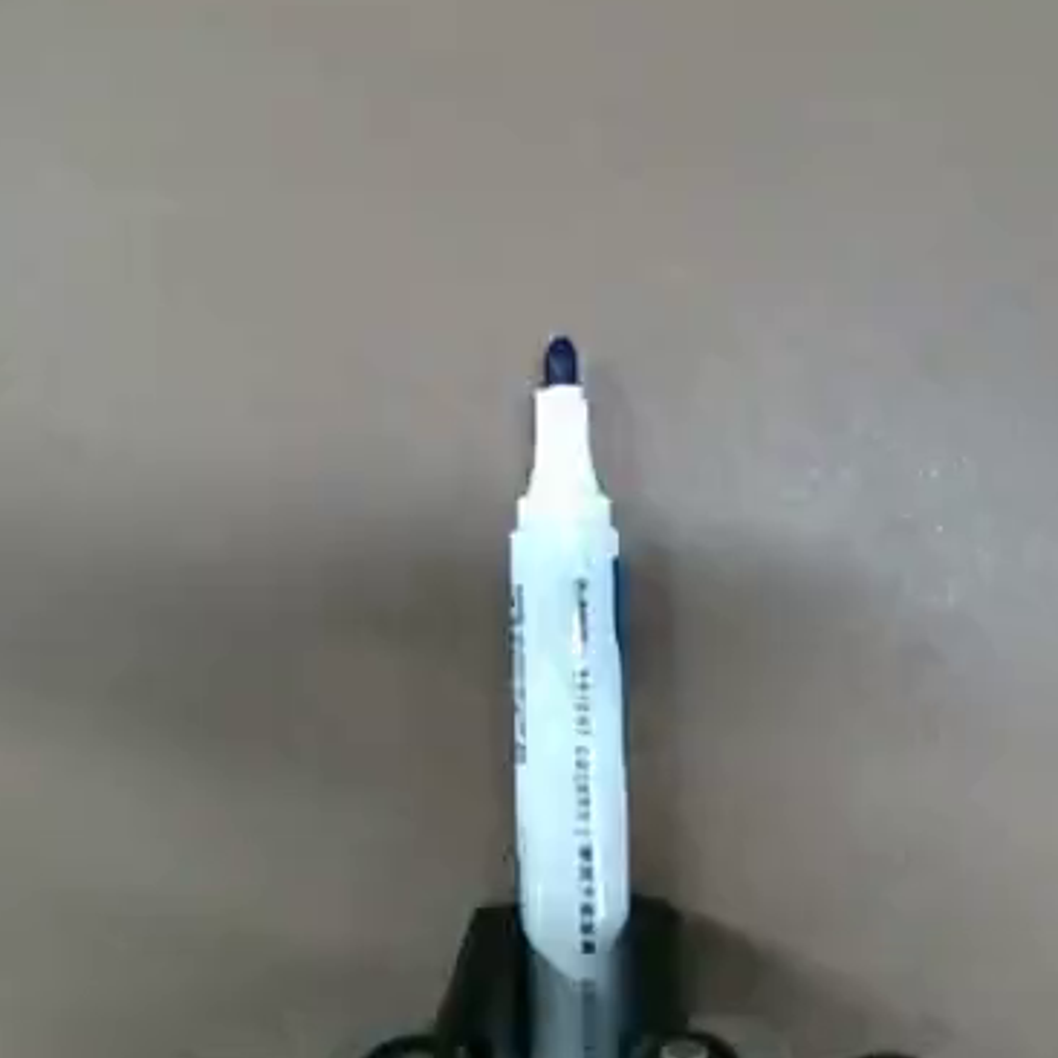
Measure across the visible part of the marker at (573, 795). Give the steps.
Actual size ≈ 1.4 cm
Edge pixels: (518, 797), (625, 795)
Apparent size = √((625 − 518)² + (797 − 795)²) = 107 px
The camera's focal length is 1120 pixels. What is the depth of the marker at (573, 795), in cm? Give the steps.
Depth = focal length × actual size / apparent size = 1120 × 1.4 / 107 = 14.7 cm
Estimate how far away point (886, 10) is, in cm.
15.5
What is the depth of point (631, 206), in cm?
15.7
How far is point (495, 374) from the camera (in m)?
0.16
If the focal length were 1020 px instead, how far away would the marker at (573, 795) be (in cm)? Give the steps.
Depth = focal length × actual size / apparent size = 1020 × 1.4 / 107 = 13.3 cm
